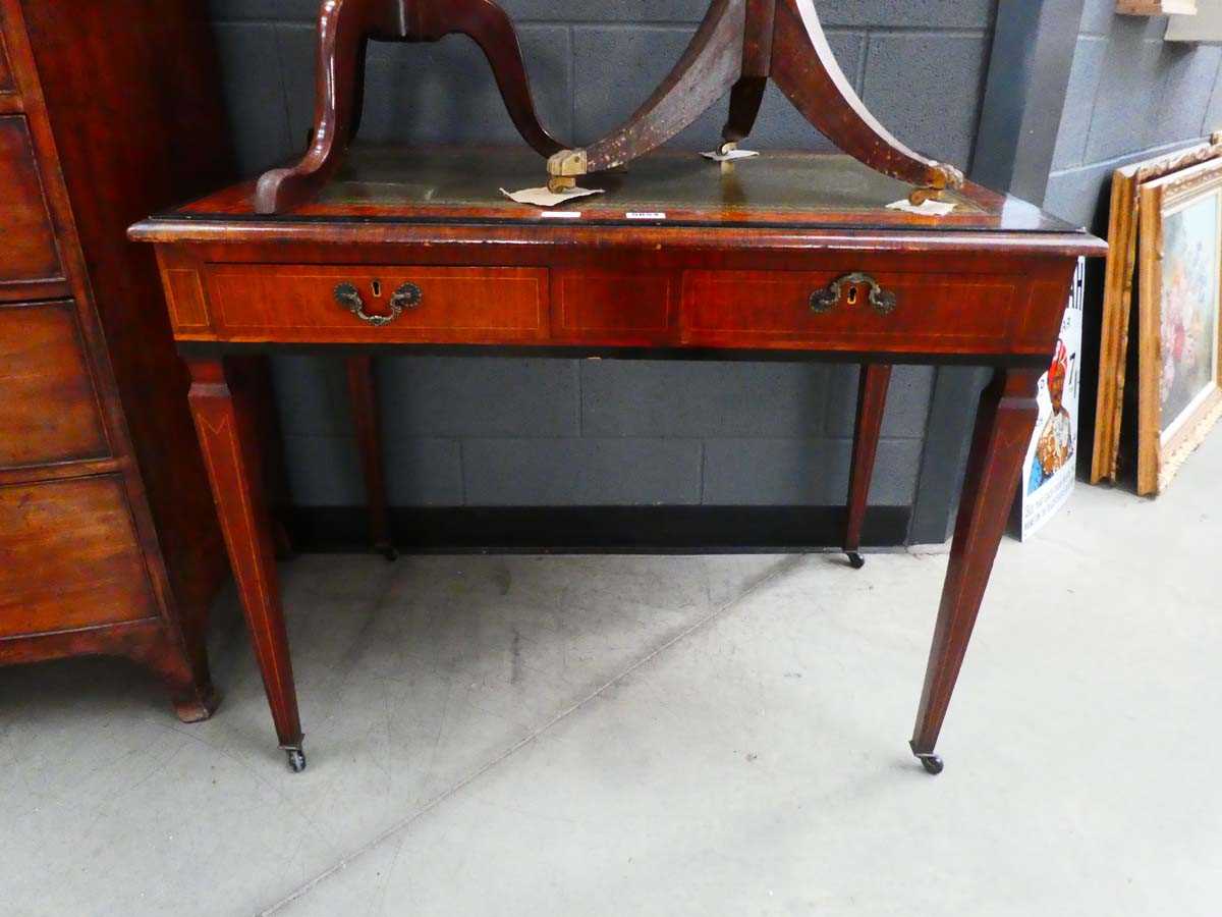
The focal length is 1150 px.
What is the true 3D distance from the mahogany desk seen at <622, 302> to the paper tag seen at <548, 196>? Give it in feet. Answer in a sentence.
It's about 0.6 ft.
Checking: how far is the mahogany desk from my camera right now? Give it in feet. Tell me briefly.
Maybe 4.1 ft.
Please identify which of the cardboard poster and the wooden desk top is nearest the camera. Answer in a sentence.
It looks like the wooden desk top is nearer.
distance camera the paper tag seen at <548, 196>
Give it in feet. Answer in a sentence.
The depth is 4.4 ft.
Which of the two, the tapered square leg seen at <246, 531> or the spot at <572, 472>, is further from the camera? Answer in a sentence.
My answer is the spot at <572, 472>.
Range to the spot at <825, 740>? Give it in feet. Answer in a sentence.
The depth is 5.3 ft.
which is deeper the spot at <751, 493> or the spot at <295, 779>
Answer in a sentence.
My answer is the spot at <751, 493>.
